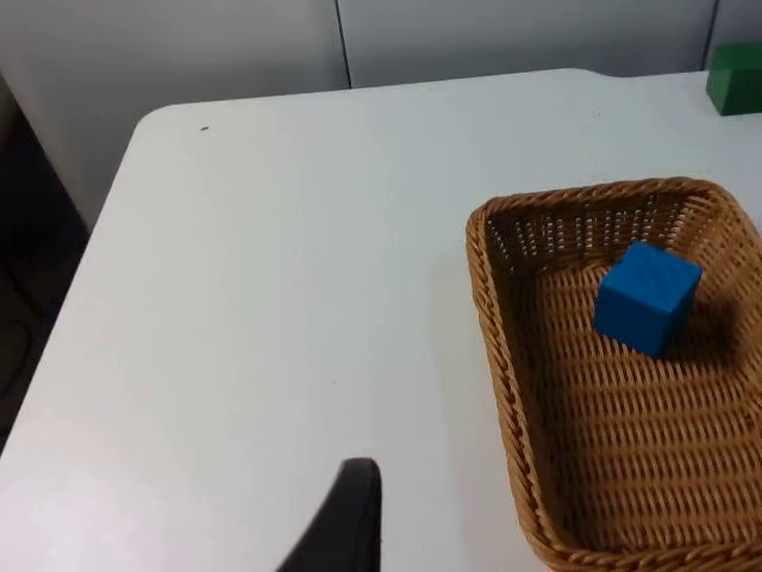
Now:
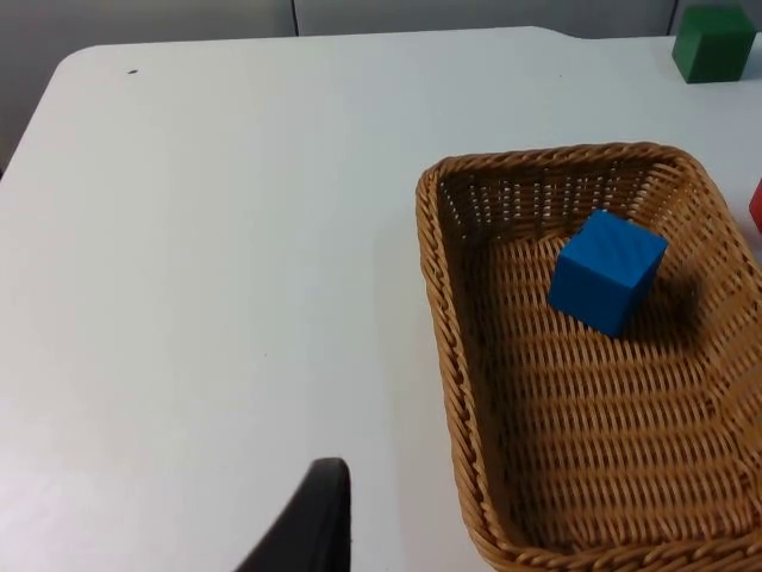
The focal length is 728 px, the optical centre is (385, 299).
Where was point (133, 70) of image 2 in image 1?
[204, 127]
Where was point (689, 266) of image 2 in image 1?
[726, 290]
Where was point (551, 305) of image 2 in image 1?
[596, 330]
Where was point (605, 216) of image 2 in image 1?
[643, 247]
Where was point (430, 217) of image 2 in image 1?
[480, 253]
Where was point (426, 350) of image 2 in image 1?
[481, 375]
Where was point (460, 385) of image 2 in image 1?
[512, 405]
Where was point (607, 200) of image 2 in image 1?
[646, 231]
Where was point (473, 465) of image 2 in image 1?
[527, 476]
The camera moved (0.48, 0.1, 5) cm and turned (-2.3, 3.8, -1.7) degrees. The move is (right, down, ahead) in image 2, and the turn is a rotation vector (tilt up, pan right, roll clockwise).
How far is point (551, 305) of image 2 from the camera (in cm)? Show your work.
Match in image 1: (596, 330)
Lens distortion: small
Corrected for the turn = (596, 330) rotated by (2.3, -3.8, 1.7) degrees = (544, 306)
Parallax in x = 544 - 551 = -7 px, too small to triangulate
Depth by eye: about 49.7 cm
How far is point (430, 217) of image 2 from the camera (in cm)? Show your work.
Match in image 1: (480, 253)
Lens distortion: small
Corrected for the turn = (480, 253) rotated by (2.3, -3.8, 1.7) degrees = (433, 226)
Parallax in y = 226 - 217 = 9 px, too small to triangulate
Depth by eye: about 47.8 cm
